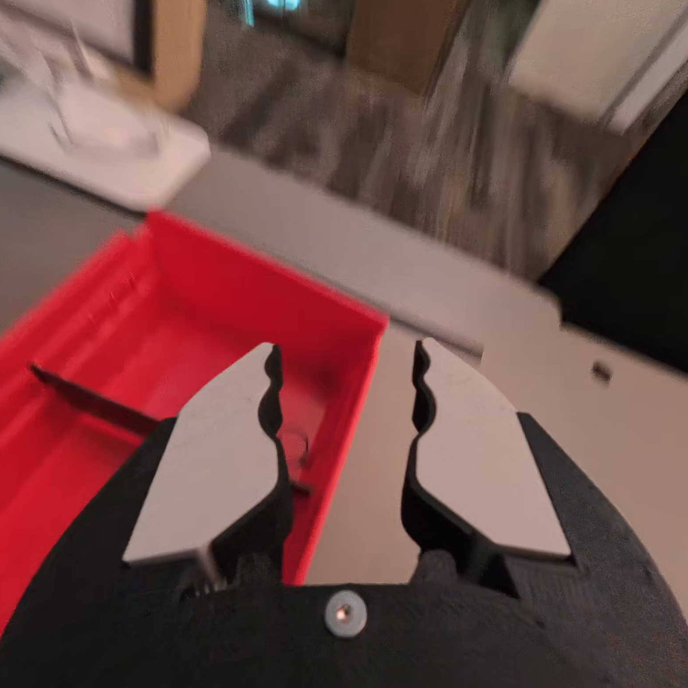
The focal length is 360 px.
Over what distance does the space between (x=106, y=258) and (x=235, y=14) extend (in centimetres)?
301.5

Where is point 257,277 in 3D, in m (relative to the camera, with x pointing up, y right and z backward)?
(0.054, -0.073, -0.308)

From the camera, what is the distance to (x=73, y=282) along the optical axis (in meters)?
0.243

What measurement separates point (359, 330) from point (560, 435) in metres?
0.309

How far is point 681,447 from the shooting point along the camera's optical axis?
492 millimetres

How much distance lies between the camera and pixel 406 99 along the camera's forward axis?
2416mm

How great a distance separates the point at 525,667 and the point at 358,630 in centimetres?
2.2

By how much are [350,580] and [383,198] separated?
1.788m

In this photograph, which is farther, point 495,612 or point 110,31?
point 110,31

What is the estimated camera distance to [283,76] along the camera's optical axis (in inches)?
85.89

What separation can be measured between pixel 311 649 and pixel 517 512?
44 mm

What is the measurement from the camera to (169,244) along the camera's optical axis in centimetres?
30.9

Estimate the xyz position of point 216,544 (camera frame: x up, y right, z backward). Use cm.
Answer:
(-3.6, -2.3, -6.2)

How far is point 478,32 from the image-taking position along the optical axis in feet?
11.939

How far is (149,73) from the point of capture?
31.0 cm

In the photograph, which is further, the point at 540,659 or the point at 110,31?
the point at 110,31

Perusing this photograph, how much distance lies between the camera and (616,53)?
2.913 m

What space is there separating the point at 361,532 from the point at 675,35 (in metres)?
4.155

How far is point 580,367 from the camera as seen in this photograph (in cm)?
52.6

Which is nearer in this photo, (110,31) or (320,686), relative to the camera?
(320,686)

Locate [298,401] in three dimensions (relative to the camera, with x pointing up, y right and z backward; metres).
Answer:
(-0.059, -0.045, -0.349)
